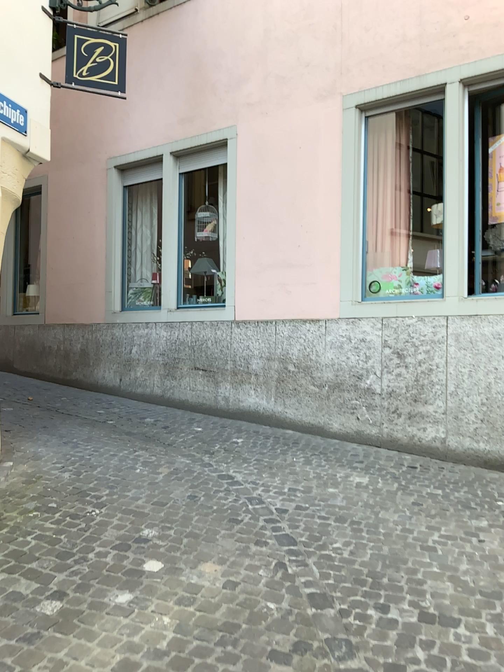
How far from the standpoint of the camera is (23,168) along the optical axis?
4340 millimetres

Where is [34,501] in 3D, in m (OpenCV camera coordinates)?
(-1.39, 1.06, 3.58)

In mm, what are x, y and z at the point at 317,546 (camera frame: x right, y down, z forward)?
(360, 1182, 3137)

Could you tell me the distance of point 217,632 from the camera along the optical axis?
7.52ft

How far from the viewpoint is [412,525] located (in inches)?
136

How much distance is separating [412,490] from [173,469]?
179 cm

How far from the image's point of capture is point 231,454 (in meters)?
4.88

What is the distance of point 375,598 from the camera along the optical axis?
2.59m

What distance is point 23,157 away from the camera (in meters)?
4.34

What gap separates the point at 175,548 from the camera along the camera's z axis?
3018 millimetres

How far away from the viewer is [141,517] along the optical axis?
135 inches

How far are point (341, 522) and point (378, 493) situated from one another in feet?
2.15

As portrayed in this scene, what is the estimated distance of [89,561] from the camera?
283 centimetres

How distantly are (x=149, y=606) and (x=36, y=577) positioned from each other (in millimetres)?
617

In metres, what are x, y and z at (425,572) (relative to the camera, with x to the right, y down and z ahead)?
(0.87, 1.20, 2.84)
